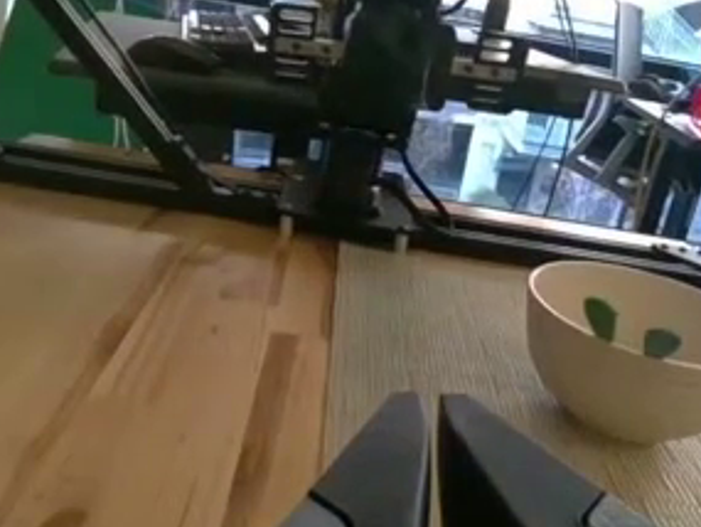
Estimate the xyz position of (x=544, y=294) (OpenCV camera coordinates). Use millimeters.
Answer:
(127, 20, 516)

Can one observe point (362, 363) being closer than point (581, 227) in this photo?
Yes

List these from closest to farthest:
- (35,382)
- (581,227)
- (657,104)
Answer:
(35,382) < (581,227) < (657,104)

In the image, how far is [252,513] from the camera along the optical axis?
361 mm

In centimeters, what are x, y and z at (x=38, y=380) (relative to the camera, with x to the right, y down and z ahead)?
(-17.1, 6.4, 43.7)

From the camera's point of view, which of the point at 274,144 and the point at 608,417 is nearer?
the point at 608,417

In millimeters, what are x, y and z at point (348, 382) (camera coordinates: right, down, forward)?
(-1, 74, 492)

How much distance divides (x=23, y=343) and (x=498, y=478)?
0.446 meters

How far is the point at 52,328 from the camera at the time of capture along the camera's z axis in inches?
19.44

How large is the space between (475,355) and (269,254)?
206mm

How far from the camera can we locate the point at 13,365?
0.447 m

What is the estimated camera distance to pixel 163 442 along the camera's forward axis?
15.82 inches

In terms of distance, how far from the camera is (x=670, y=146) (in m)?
2.655

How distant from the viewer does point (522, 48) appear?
591 mm

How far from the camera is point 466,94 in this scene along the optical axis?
0.597 meters

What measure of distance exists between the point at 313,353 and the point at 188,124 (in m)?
0.573

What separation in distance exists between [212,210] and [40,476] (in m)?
0.417

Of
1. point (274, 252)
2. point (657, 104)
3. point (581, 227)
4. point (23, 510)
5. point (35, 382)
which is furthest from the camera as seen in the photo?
point (657, 104)

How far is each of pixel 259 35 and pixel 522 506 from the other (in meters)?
1.243

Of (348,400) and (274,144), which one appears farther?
(274,144)

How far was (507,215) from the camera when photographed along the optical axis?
858 mm

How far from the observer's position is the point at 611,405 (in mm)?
449

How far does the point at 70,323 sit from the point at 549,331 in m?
0.296
